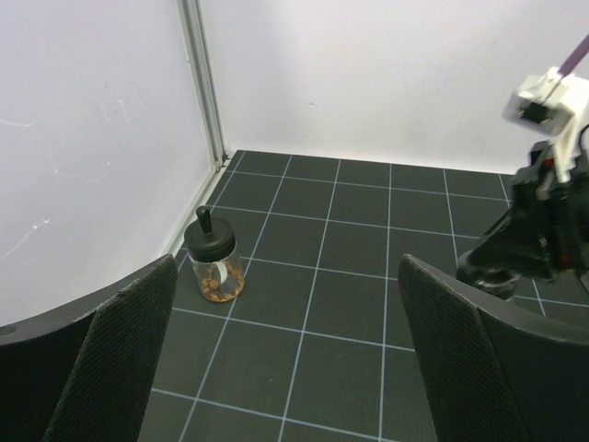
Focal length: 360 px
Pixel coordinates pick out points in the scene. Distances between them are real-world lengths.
pixel (289, 309) to pixel (285, 272) dist	6.7 centimeters
pixel (450, 343) to pixel (489, 233) dist	27.7 centimeters
pixel (340, 172) to pixel (121, 226) dist	41.2 centimeters
depth of pixel (285, 272)	54.4 centimeters
